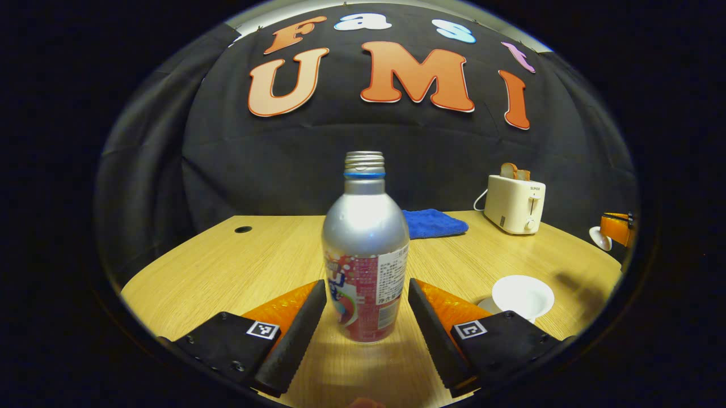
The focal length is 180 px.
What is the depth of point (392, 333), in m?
0.14
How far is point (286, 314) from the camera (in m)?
0.09
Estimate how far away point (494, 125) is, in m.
0.45
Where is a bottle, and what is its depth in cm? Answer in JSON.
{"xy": [364, 225], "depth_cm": 10.2}
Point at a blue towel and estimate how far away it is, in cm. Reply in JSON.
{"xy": [432, 224], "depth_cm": 40.1}
